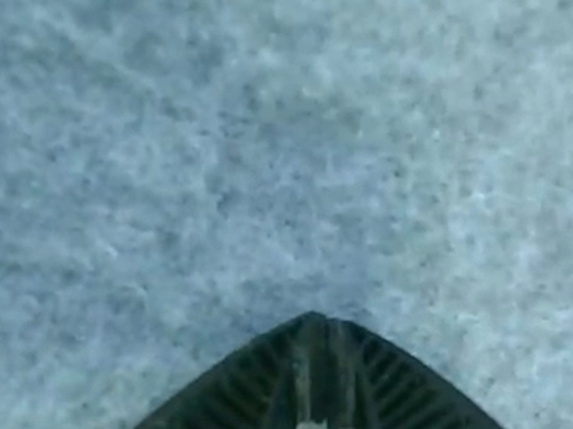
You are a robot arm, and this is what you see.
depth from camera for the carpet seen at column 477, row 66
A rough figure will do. About 10 centimetres.
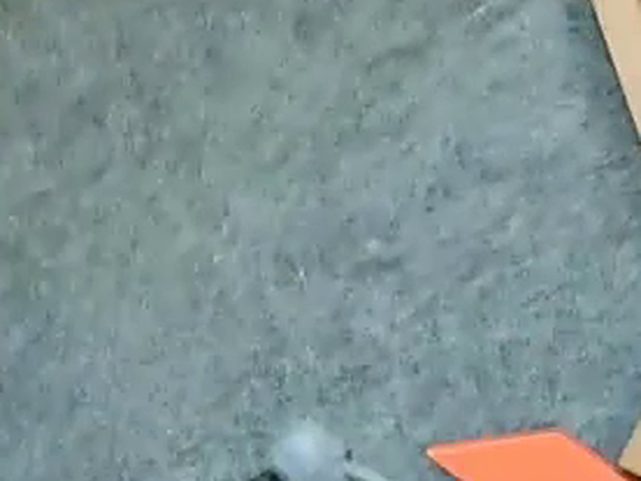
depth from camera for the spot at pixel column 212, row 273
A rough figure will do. About 29 centimetres.
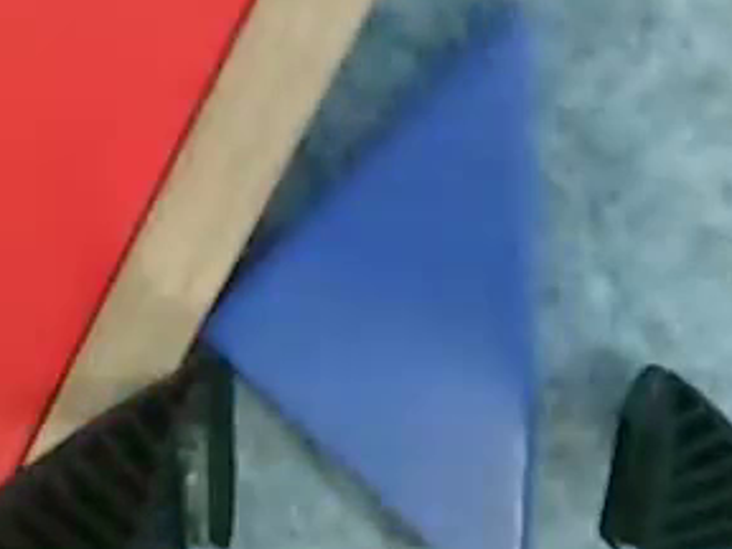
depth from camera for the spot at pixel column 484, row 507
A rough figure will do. About 12 centimetres.
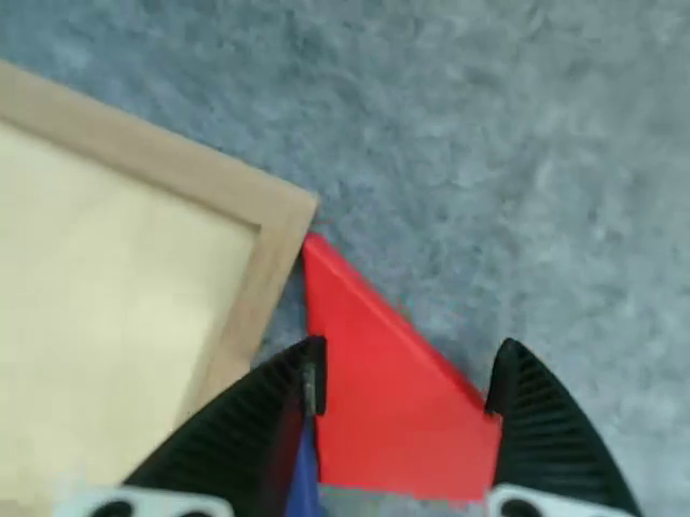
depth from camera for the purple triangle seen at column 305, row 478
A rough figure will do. About 12 centimetres.
